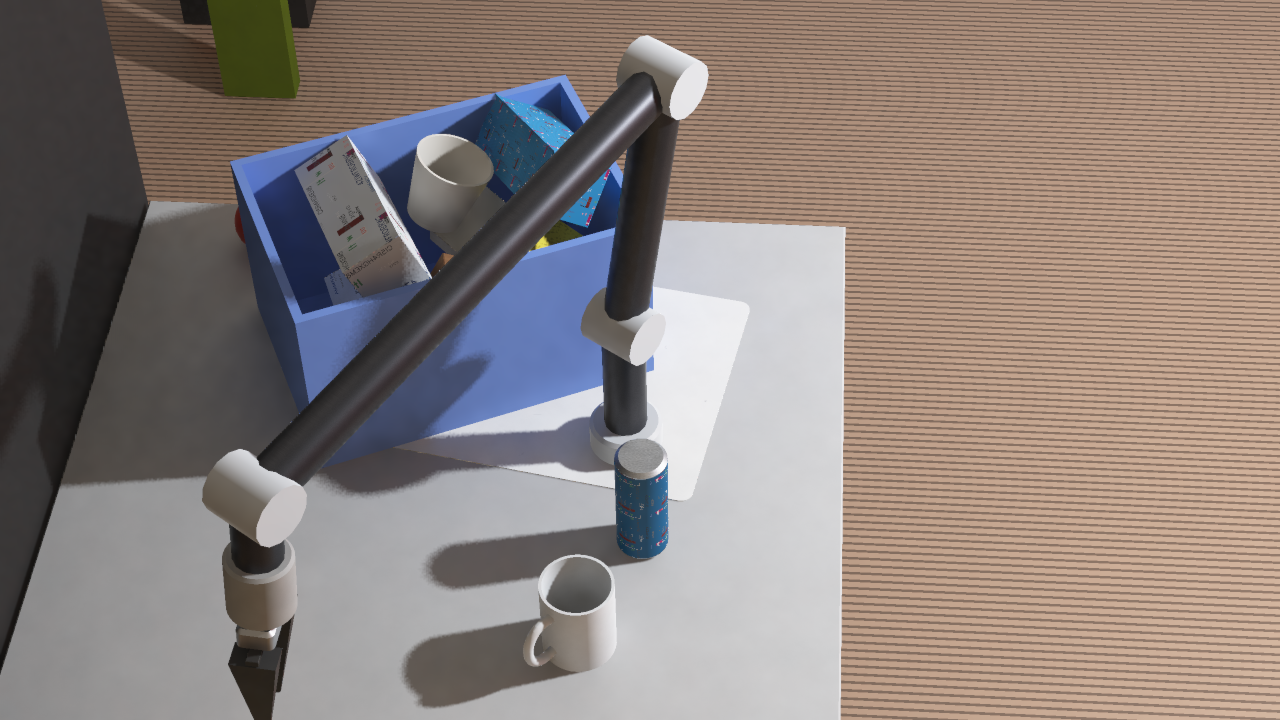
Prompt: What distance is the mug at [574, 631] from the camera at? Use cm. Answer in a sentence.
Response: The estimated depth of the mug at [574, 631] from the camera is 218 centimeters.

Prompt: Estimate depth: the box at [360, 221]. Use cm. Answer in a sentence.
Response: In this image, the depth of the box at [360, 221] is roughly 232 centimeters.

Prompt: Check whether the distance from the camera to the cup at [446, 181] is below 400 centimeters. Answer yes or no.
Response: yes

